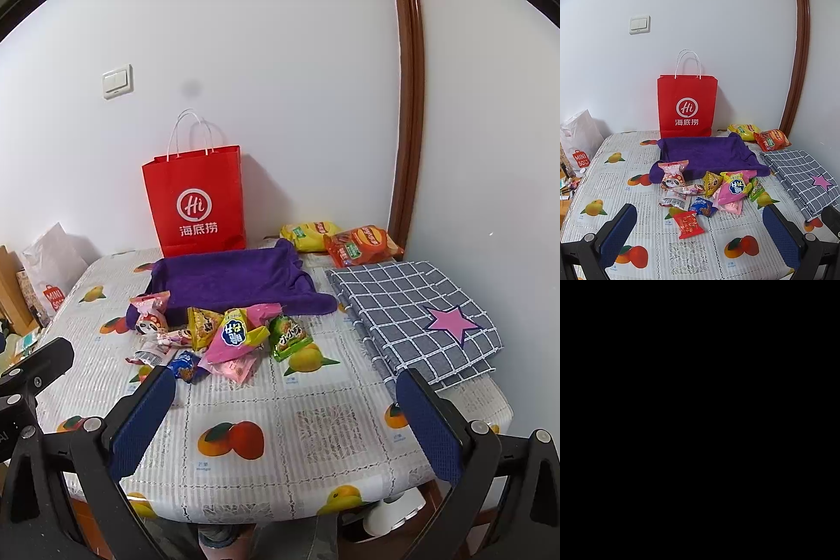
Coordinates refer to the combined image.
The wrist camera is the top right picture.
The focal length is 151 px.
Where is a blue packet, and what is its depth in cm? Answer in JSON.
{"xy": [703, 208], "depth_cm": 36.2}
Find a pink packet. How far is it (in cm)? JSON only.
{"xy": [733, 188], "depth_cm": 36.1}
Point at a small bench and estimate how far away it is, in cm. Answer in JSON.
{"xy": [693, 259], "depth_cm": 26.4}
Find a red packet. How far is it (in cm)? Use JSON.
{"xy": [688, 223], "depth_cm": 31.2}
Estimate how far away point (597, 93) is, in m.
0.542
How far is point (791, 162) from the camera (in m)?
0.540
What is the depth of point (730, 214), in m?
0.364
